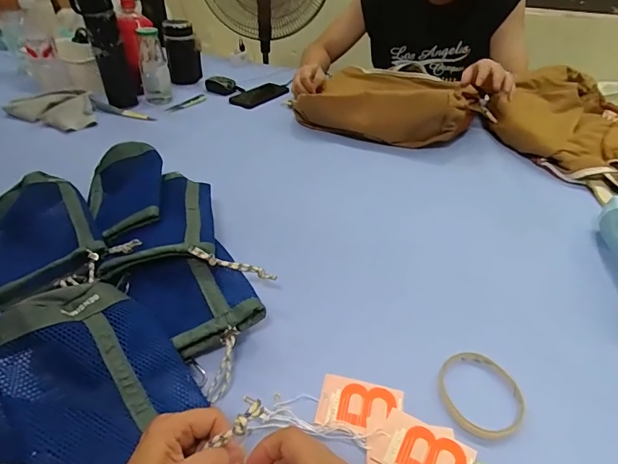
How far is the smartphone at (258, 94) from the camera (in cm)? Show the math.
Edges: (233, 105), (287, 85)
Real size parallel to the image plane ≈ 15.0 cm
Size in the image = sqrt((287 - 233)^2 + (105 - 85)^2) = 58 px
Focal length ≈ 420 px
Distance from the camera = focal length * real size / size in the image = 420 * 15.0 / 58 = 108.6 cm
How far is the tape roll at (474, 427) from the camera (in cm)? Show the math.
Edges: (439, 396), (523, 396)
Real size parallel to the image plane ≈ 8.4 cm
Size in the image = 523 - 439 = 84 px
Distance from the camera = focal length * real size / size in the image = 420 * 8.4 / 84 = 42.0 cm
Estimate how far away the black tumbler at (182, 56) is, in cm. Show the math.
Edges: (176, 19), (189, 84)
Real size parallel to the image plane ≈ 17.2 cm
Size in the image = sqrt((189 - 176)^2 + (84 - 19)^2) = 66 px
Distance from the camera = focal length * real size / size in the image = 420 * 17.2 / 66 = 109.5 cm
